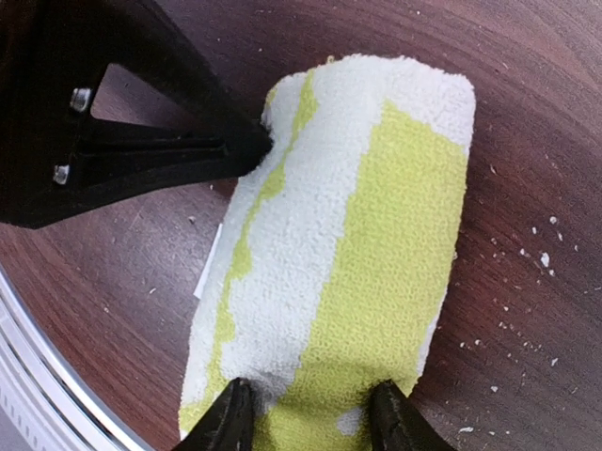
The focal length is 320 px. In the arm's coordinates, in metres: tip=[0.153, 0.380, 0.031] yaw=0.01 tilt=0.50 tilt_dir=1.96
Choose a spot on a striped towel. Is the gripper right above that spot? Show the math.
Striped towel: pixel (357, 236)
Where the gripper would land: (310, 394)
Gap right in the picture ≈ 0.015 m
Gap up in the picture ≈ 0.051 m
Picture right, in the arm's axes = (cos(yaw), sin(yaw)) = (cos(0.01), sin(0.01)) = (1.000, 0.010)
Picture up, in the arm's axes = (-sin(yaw), cos(yaw)) = (-0.010, 1.000)
Move = gap right × picture right + gap up × picture up = 0.015 × (1.000, 0.010) + 0.051 × (-0.010, 1.000) = (0.014, 0.051) m
New position = tip + move = (0.153, 0.380) + (0.014, 0.051) = (0.167, 0.431) m
Distance to move = √(0.014² + 0.051²) = 0.053 m
Lined up (within 0.02 m)? 0.053 ≥ 0.02, so no
